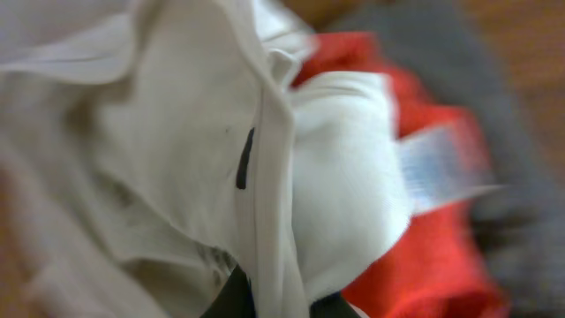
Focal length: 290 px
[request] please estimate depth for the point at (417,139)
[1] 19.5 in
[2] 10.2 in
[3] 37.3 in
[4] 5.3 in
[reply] 4
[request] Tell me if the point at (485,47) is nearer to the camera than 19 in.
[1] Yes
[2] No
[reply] 1
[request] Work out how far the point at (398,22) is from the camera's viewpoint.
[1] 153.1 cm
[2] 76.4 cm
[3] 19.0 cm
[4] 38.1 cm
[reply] 3
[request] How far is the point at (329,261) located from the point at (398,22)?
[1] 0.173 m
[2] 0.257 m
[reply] 1
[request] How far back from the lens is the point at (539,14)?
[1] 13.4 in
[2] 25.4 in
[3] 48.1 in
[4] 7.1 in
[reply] 4
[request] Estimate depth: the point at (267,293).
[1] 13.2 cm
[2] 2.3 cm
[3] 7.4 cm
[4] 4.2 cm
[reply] 3
